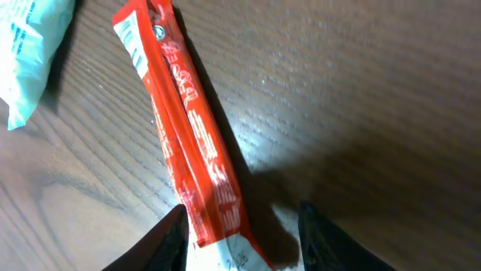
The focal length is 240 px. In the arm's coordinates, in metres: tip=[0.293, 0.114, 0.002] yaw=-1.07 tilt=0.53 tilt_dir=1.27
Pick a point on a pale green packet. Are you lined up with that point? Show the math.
Pale green packet: at (35, 19)
Where the gripper would land: (245, 216)
Gap right in the picture ≈ -0.116 m
Gap up in the picture ≈ 0.093 m
Picture right, in the arm's axes = (cos(yaw), sin(yaw)) = (cos(-1.07), sin(-1.07)) = (0.480, -0.877)
Picture up, in the arm's axes = (-sin(yaw), cos(yaw)) = (0.877, 0.480)
Move = gap right × picture right + gap up × picture up = -0.116 × (0.480, -0.877) + 0.093 × (0.877, 0.480) = (0.026, 0.146) m
New position = tip + move = (0.293, 0.114) + (0.026, 0.146) = (0.319, 0.260) m
Length of the move = √(0.026² + 0.146²) = 0.148 m
Lined up (within 0.02 m)? 0.148 ≥ 0.02, so no
